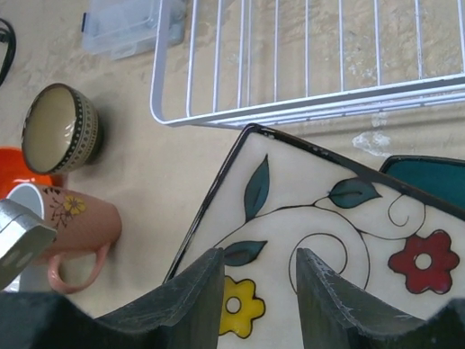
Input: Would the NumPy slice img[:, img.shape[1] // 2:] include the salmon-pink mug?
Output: No
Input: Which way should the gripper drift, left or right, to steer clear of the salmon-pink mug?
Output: Right
